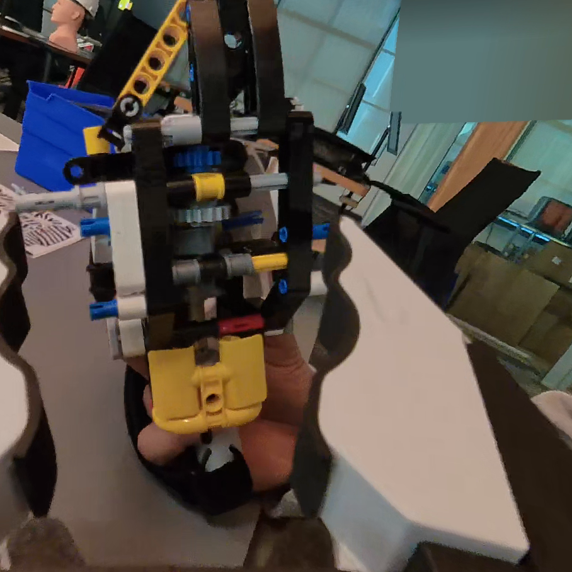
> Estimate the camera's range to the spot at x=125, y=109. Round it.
0.13 m or so.
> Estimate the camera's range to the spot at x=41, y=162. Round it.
0.51 m or so.
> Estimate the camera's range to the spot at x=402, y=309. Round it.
0.10 m or so.
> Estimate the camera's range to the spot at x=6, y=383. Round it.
0.07 m or so.
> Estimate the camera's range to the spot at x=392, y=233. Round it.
2.39 m or so.
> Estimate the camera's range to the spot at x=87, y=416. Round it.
0.26 m or so.
